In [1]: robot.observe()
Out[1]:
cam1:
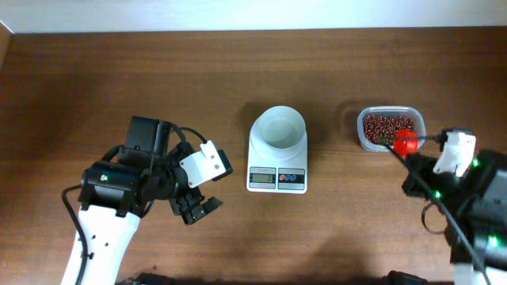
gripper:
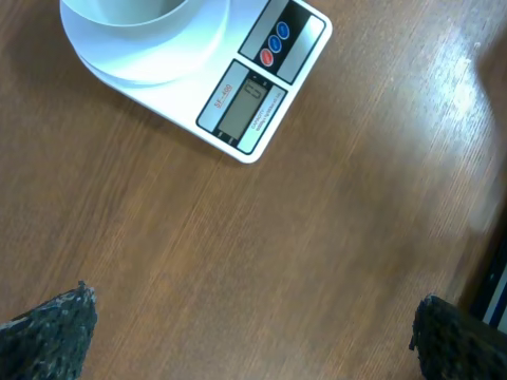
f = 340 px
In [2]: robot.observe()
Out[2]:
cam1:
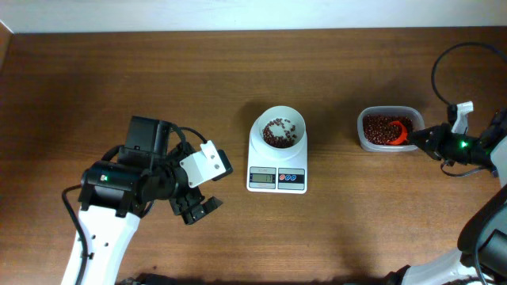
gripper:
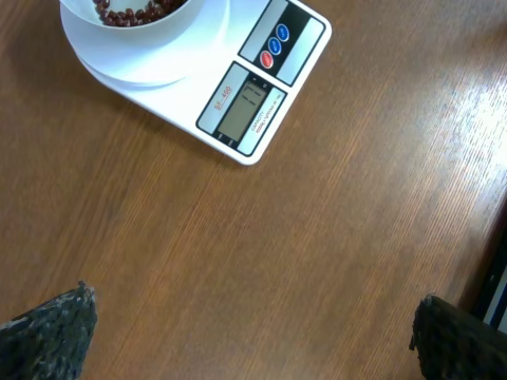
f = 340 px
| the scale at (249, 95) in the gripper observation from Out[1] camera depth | 30 cm. |
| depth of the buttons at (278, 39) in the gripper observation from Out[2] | 30 cm. |
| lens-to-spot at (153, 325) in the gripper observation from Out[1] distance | 30 cm. |
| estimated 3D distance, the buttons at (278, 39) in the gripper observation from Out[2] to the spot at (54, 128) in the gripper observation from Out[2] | 22 cm. |
